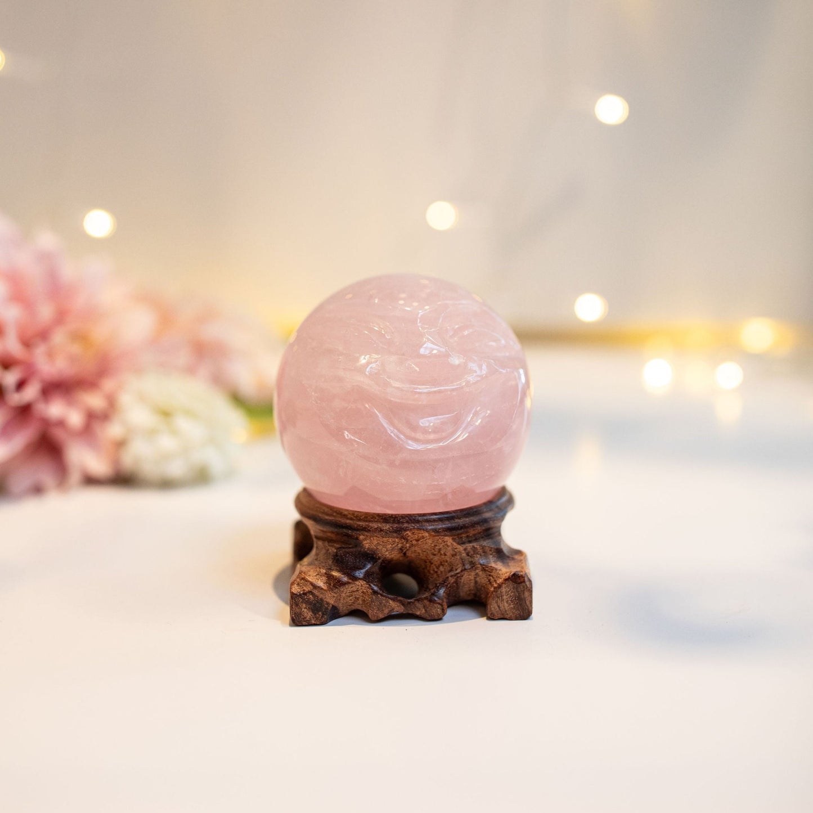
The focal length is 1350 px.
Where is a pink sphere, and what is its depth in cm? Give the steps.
Location: (402, 398)
Edge pixels: (275, 401), (529, 396)
Apparent span = sqrt((529 - 275)^2 + (401 - 396)^2) = 254 px
True span: about 5.9 cm
Distance = focal length * true span / apparent span = 1350 * 5.9 / 254 = 31.4 cm
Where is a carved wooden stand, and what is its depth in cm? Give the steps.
Location: (411, 550)
Edge pixels: (293, 560), (526, 564)
Apparent span = sqrt((526 - 293)^2 + (564 - 560)^2) = 233 px
True span: about 5.4 cm
Distance = focal length * true span / apparent span = 1350 * 5.4 / 233 = 31.3 cm
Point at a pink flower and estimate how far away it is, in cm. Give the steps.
Location: (215, 348)
Edge pixels: (146, 301), (275, 376)
Apparent span = sqrt((275 - 146)^2 + (376 - 301)^2) = 149 px
True span: about 5.2 cm
Distance = focal length * true span / apparent span = 1350 * 5.2 / 149 = 47.1 cm
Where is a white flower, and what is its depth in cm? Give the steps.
Location: (175, 429)
Edge pixels: (116, 414), (237, 445)
Apparent span = sqrt((237 - 116)^2 + (445 - 414)^2) = 125 px
True span: about 3.9 cm
Distance = focal length * true span / apparent span = 1350 * 3.9 / 125 = 42.1 cm
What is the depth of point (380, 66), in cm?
62.5
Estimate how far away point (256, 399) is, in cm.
48.5
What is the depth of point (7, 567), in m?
0.350
